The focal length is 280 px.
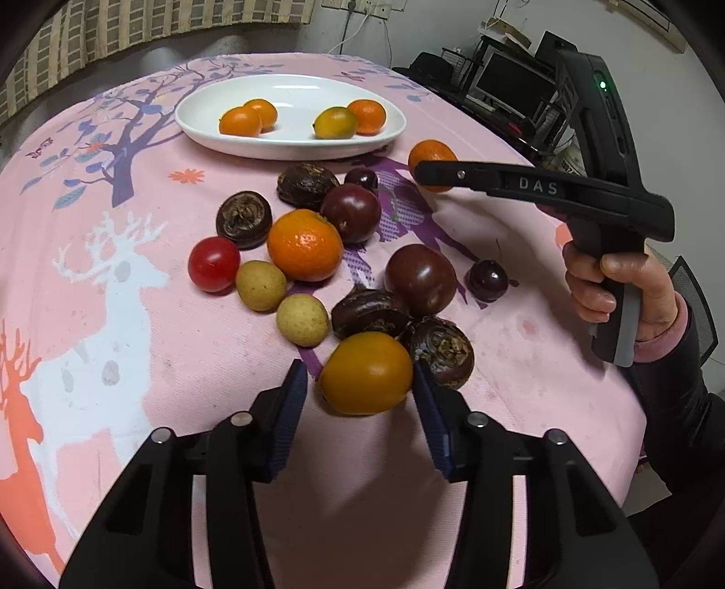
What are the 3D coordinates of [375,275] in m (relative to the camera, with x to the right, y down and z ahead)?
(0.010, -0.014, 0.174)

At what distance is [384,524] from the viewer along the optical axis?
3.77 inches

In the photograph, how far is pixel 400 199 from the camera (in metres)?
0.22

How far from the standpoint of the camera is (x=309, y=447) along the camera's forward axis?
0.364 feet

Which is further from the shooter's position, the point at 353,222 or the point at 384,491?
the point at 353,222

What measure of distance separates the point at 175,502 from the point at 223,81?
417 mm

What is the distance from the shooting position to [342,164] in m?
0.23

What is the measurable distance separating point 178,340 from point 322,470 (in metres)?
0.10

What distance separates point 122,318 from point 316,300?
11.5 centimetres

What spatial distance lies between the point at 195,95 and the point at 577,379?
1.554 feet

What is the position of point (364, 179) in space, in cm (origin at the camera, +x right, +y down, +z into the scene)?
(0.4, -8.4, 18.5)

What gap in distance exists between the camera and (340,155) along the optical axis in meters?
0.21

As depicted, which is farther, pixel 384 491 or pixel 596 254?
pixel 596 254

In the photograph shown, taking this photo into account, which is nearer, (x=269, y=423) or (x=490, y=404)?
(x=269, y=423)

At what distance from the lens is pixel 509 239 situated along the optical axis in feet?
0.77

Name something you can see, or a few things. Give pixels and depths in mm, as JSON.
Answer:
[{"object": "yellow-orange kumquat", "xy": [367, 373], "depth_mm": 106}, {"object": "pink tablecloth", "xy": [136, 317], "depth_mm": 119}, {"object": "red cherry tomato", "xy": [213, 264], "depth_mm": 126}, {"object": "white oval plate", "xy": [290, 147], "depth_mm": 181}]

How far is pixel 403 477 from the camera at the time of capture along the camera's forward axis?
11.0cm

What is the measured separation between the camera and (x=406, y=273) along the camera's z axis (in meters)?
0.14
